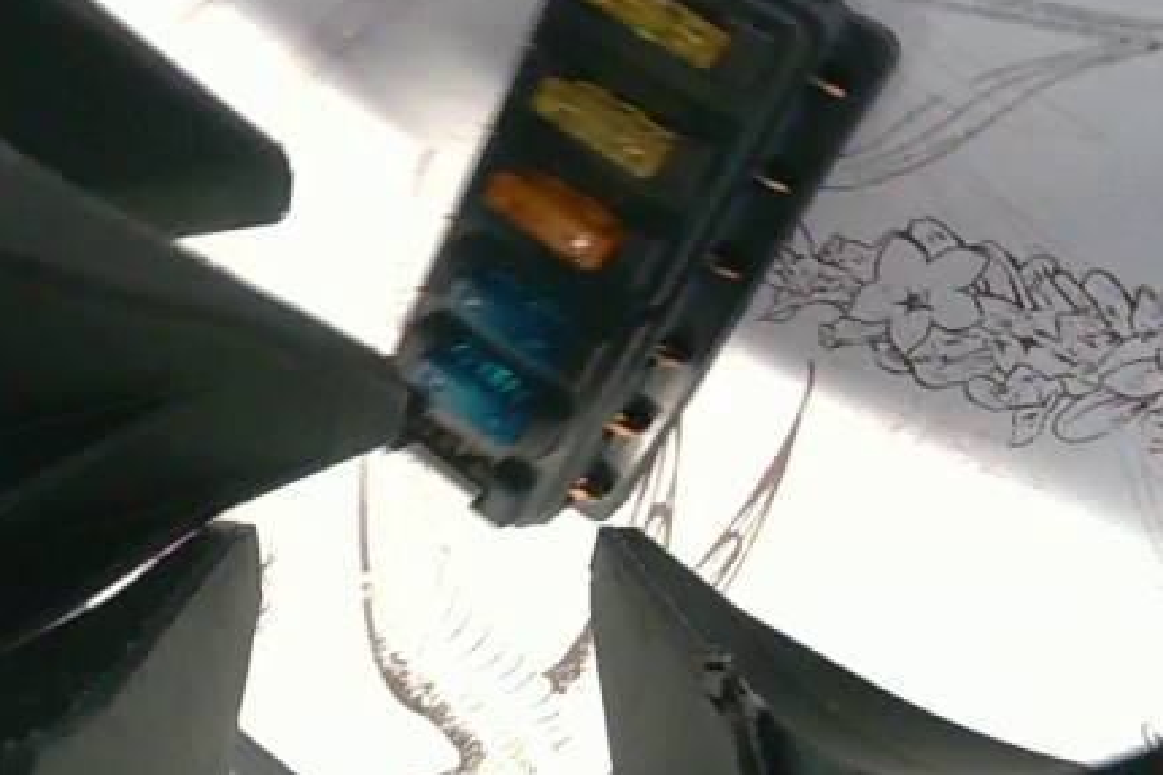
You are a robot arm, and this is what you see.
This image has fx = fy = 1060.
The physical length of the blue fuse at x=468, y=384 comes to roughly 0.019 meters.
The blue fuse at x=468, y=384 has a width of 0.011 meters.
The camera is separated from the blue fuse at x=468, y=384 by 0.166 meters.
